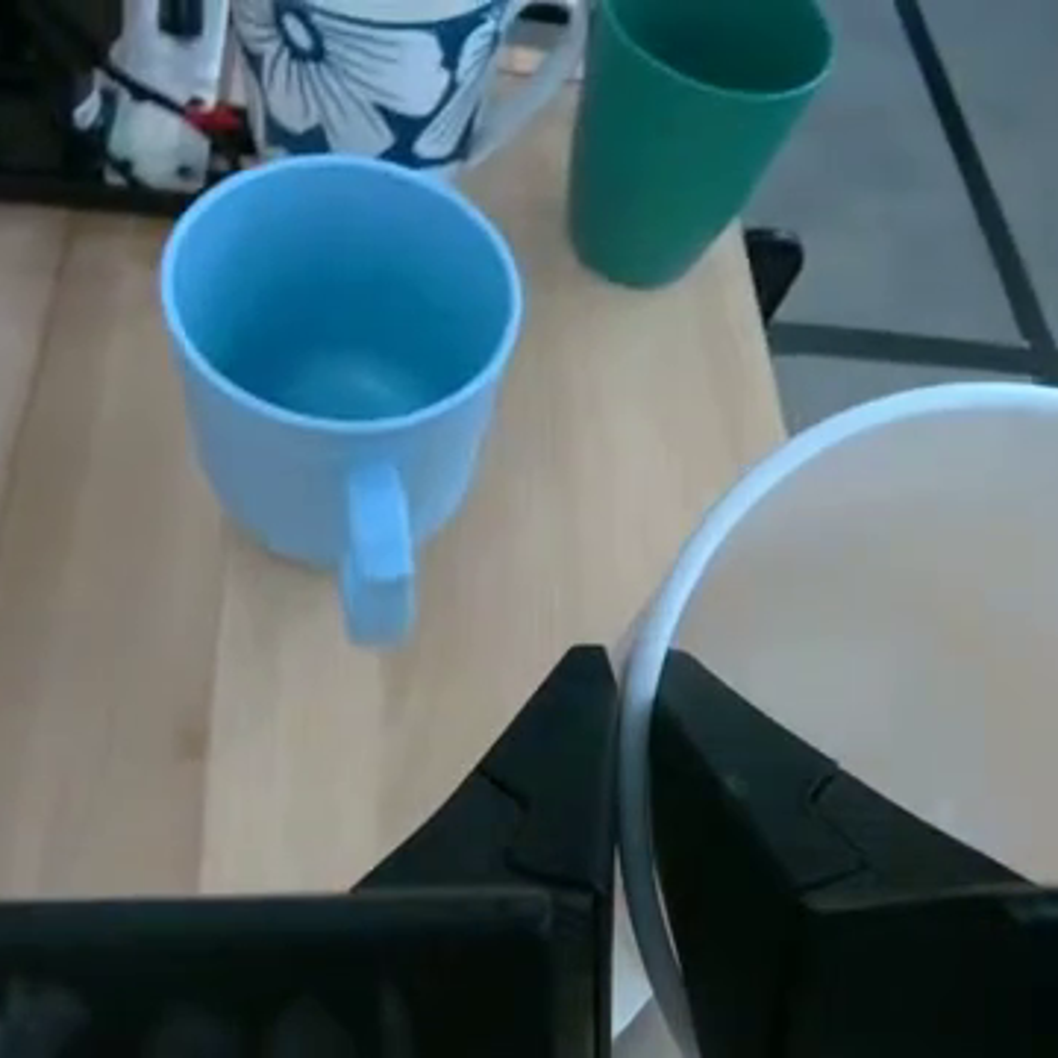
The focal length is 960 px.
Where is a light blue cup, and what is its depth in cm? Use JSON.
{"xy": [342, 289], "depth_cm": 27.8}
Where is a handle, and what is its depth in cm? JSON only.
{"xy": [374, 568], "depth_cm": 21.3}
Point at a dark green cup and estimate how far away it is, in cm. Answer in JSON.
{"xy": [683, 166], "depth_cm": 31.2}
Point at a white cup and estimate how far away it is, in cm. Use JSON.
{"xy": [1009, 592], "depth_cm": 13.9}
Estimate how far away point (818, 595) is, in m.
0.14
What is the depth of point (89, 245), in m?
0.51
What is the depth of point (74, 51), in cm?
44.8
